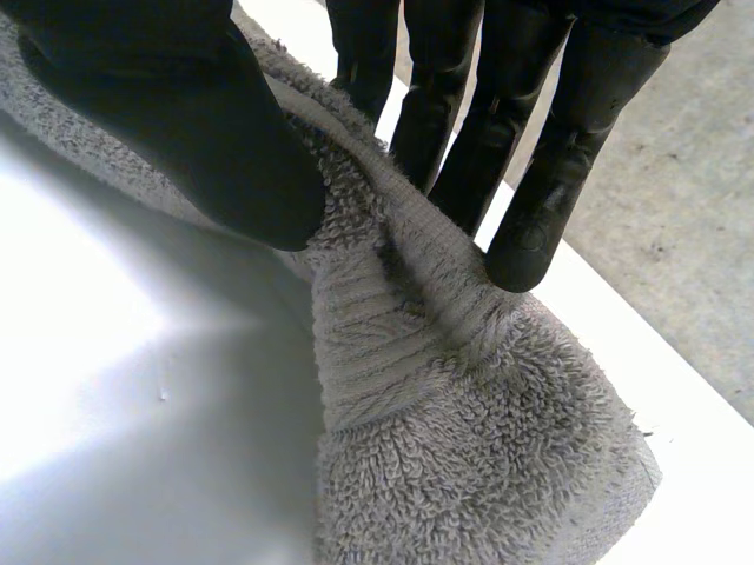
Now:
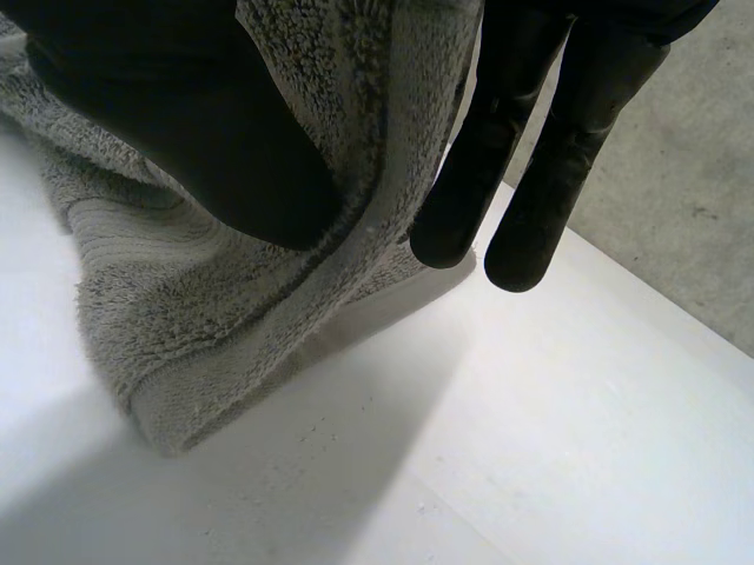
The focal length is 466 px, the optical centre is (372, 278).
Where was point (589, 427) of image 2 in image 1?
out of view
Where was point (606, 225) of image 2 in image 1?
[709, 349]
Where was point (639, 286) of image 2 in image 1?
[737, 423]
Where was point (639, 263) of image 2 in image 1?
[740, 396]
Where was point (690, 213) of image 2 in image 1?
out of view
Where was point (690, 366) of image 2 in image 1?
out of view
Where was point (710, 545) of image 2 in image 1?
out of view
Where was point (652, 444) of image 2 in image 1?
out of view
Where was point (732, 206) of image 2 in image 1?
out of view
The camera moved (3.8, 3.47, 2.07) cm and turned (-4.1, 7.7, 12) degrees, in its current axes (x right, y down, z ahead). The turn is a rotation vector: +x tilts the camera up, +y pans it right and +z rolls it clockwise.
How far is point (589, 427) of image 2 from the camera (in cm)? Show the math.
Same point in image 1: out of view, so can't triangulate
Depth by eye ≈ 25.1 cm
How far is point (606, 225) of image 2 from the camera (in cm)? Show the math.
Same point in image 1: (709, 349)
Lens distortion: small
Corrected for the turn = (709, 349) rotated by (4.1, -7.7, -12) degrees = (624, 252)
Shift in y = 252 - 225 = 27 px
Pixels from centre = 252 - 278 = -26 px
Depth = (focal length · move down - pixels from centre · move ahead) / shift = (466 · 3.47 - (-26) · 2.07) / 27 = (1617.02 - (-53.82)) / 27 = 1670.84 / 27 = 61.9 cm
